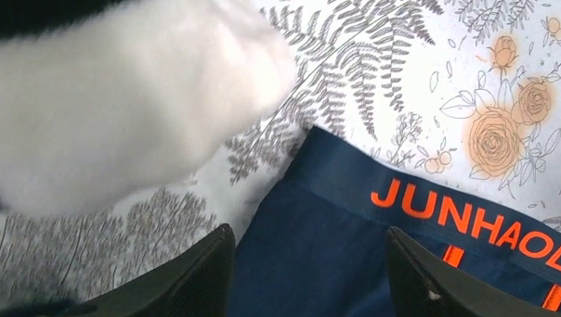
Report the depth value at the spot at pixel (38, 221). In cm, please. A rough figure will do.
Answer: I'd estimate 19 centimetres.
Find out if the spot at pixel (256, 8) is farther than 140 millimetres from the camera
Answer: yes
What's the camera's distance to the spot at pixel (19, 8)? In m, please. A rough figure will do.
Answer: Around 0.09 metres.
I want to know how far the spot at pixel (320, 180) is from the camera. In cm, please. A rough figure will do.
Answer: The spot at pixel (320, 180) sits about 20 centimetres away.
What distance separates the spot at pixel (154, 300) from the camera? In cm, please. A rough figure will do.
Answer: The depth is 8 centimetres.
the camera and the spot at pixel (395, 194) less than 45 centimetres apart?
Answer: yes
